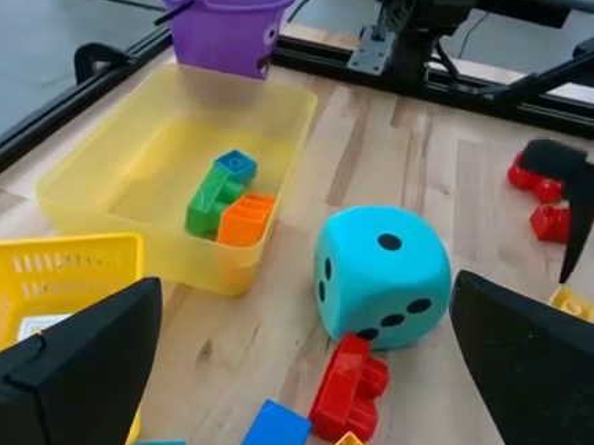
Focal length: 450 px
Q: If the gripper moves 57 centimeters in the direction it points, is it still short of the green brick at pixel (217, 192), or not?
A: No
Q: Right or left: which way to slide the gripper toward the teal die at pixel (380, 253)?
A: Right
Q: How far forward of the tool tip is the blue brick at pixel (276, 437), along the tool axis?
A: 10.2 centimeters
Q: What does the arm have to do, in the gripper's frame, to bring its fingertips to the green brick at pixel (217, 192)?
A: Left 5.6 centimeters, down 6.4 centimeters, forward 29.5 centimeters
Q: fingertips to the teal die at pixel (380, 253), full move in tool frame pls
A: Right 6.7 centimeters, down 7.2 centimeters, forward 18.1 centimeters
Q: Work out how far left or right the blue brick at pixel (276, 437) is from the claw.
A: Left 0.4 centimeters
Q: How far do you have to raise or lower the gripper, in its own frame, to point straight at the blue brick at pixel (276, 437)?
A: Down 15.3 centimeters
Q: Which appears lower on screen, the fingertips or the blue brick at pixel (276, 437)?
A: The blue brick at pixel (276, 437)
